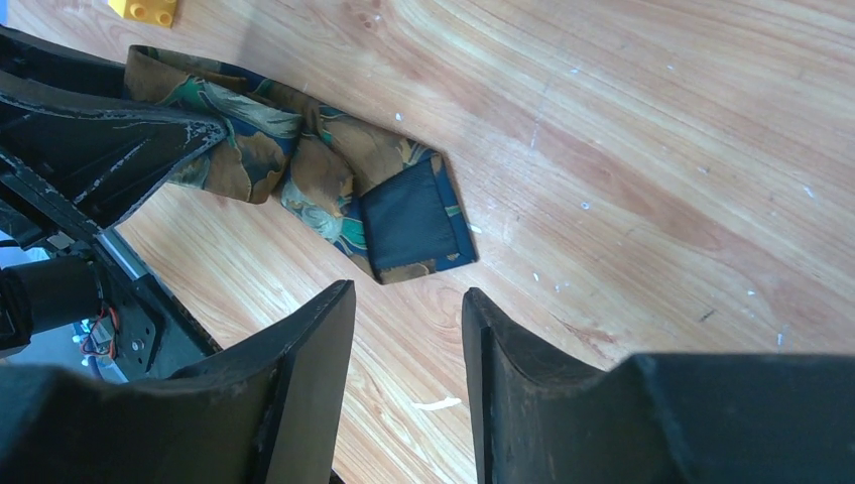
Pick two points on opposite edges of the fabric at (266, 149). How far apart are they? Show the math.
True size ≈ 19.1 cm
Edges: (125, 84), (473, 246)
Size in the image = √((473 − 125)² + (246 − 84)²) = 384 px
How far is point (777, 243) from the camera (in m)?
0.156
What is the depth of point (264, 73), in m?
0.268
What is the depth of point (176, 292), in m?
0.364
